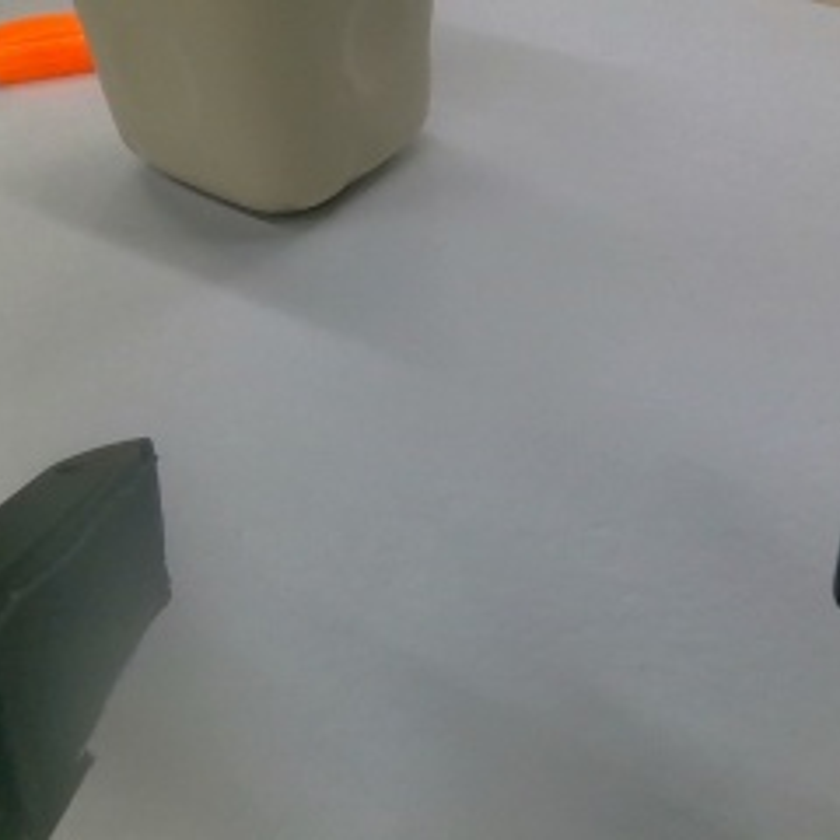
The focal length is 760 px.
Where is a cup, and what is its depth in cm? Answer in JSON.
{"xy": [260, 85], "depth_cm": 19.2}
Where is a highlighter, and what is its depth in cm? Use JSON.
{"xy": [40, 47], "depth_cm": 28.1}
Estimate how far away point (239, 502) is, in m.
0.160
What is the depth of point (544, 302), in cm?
20.4
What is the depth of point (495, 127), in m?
0.266
